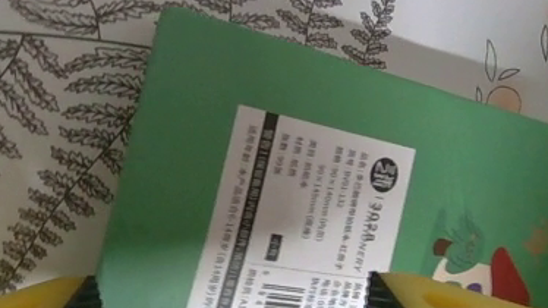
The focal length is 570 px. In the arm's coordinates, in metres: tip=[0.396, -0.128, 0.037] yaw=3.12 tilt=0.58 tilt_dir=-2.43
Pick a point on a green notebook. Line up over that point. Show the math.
Green notebook: pixel (451, 222)
Spot straight below the gripper: (210, 279)
Gap right in the picture ≈ 0.055 m
Gap up in the picture ≈ 0.003 m
Picture right, in the arm's axes = (cos(yaw), sin(yaw)) = (cos(3.12), sin(3.12)) = (-1.000, 0.022)
Picture up, in the arm's axes = (-sin(yaw), cos(yaw)) = (-0.022, -1.000)
Move = gap right × picture right + gap up × picture up = 0.055 × (-1.000, 0.022) + 0.003 × (-0.022, -1.000) = (-0.055, -0.002) m
Goal = tip + move = (0.396, -0.128) + (-0.055, -0.002) = (0.341, -0.130) m
Distance to move = √((-0.055)² + (-0.002)²) = 0.055 m
Lined up already (within 0.02 m)? 0.055 ≥ 0.02, so no
